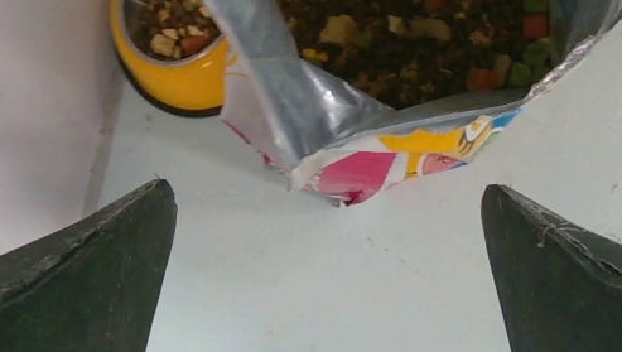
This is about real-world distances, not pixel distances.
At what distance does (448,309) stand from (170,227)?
325 mm

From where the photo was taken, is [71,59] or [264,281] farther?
[71,59]

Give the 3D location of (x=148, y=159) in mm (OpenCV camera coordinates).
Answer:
(-161, -17, 545)

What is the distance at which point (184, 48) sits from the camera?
50.5cm

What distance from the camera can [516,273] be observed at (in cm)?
12.3

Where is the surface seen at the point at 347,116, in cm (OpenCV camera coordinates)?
(1.6, -2.6, 23.6)

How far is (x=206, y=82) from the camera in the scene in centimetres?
49.5

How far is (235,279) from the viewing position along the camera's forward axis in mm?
497

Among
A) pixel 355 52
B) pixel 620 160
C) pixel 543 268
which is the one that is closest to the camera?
pixel 543 268

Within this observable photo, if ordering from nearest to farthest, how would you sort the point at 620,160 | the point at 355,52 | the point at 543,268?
the point at 543,268
the point at 355,52
the point at 620,160

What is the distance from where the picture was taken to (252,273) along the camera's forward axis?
49.1 centimetres

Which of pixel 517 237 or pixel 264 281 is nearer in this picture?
pixel 517 237

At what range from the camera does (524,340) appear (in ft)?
0.39

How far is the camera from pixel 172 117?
0.54 metres

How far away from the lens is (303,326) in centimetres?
46.9

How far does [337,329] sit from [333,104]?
276mm

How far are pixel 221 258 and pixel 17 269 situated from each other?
1.376 ft

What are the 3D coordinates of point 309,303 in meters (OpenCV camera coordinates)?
(-0.001, 0.107, 0.469)

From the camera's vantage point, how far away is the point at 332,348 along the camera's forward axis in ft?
1.50

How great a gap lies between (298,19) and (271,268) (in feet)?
0.75

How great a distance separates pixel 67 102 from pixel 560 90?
0.45 meters

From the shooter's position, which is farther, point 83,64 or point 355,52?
point 83,64

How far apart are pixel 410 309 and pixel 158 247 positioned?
331 mm
